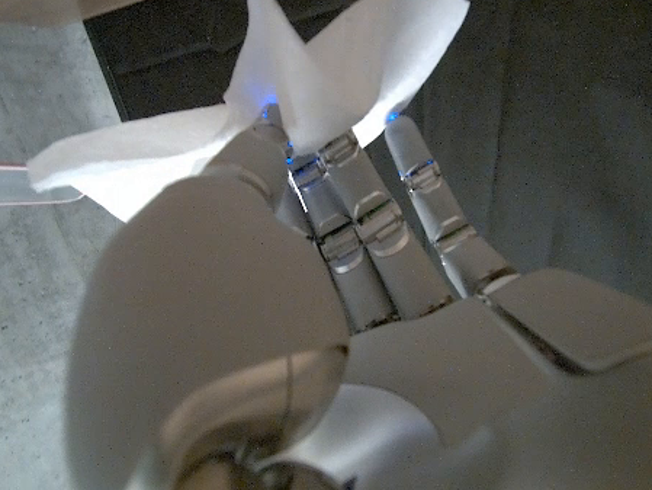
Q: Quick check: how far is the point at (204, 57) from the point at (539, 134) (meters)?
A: Around 0.585 meters, point to point.
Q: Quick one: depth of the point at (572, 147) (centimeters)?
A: 39.7 centimeters.
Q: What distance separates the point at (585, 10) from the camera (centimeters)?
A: 35.0 centimeters or so.
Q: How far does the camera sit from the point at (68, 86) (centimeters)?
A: It's roughly 81.1 centimeters from the lens.
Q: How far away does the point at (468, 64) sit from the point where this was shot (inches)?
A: 16.5 inches from the camera.
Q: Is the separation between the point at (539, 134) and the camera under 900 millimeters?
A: Yes.
